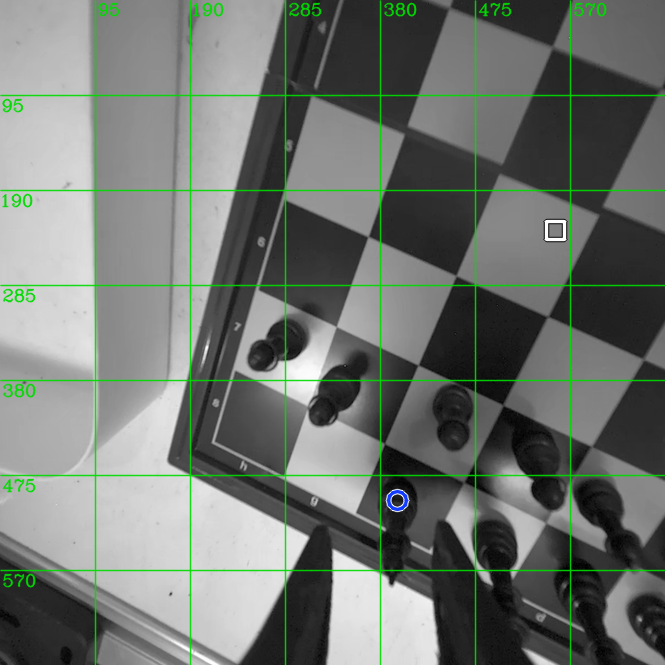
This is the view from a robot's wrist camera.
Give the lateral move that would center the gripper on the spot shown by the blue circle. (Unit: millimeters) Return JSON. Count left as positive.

{"left_mm": -7}

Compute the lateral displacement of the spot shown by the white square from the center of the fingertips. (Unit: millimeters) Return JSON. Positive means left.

{"left_mm": -49}

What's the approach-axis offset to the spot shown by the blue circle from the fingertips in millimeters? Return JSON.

{"estimate_mm": 21}

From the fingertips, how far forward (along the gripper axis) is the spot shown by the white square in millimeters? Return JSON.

{"estimate_mm": 38}

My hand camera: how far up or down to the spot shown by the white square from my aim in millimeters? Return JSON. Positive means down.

{"down_mm": -65}

